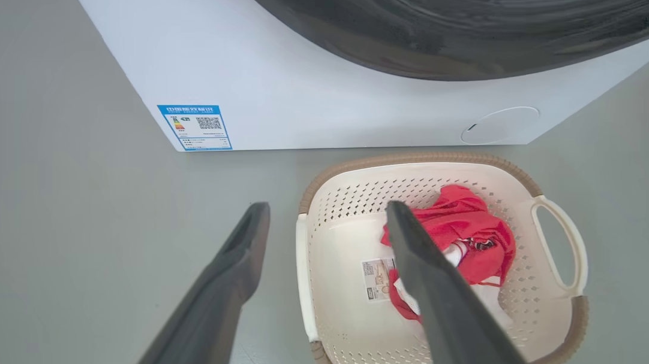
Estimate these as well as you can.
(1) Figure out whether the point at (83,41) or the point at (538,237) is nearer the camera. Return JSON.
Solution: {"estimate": "point at (538,237)"}
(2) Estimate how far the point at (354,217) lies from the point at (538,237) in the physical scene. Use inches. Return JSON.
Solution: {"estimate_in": 9.2}
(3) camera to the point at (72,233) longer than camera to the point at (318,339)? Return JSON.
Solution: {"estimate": true}
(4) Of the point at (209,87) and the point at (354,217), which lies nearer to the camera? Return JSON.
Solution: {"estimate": "point at (209,87)"}
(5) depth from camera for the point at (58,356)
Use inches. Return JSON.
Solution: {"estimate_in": 13.4}
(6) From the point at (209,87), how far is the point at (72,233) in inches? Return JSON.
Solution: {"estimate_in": 11.5}
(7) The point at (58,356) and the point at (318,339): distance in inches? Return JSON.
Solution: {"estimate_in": 12.7}
